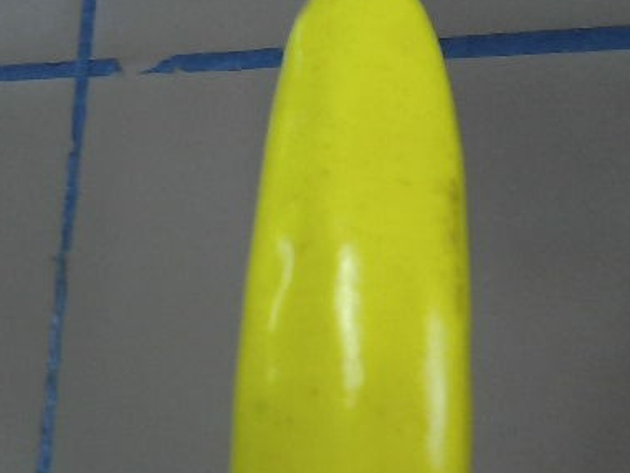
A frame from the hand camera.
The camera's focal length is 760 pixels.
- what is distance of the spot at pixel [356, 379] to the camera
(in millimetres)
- Somewhere near 121 mm.
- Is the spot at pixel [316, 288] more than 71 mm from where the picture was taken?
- yes
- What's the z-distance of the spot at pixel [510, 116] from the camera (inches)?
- About 13.2 in from the camera.
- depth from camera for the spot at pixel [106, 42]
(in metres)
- The camera is 0.421 m from the spot at pixel [106, 42].
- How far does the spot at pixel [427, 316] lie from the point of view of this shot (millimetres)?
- The spot at pixel [427, 316] sits about 127 mm away.
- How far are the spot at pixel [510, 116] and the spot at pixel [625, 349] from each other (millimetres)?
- Looks like 106 mm.
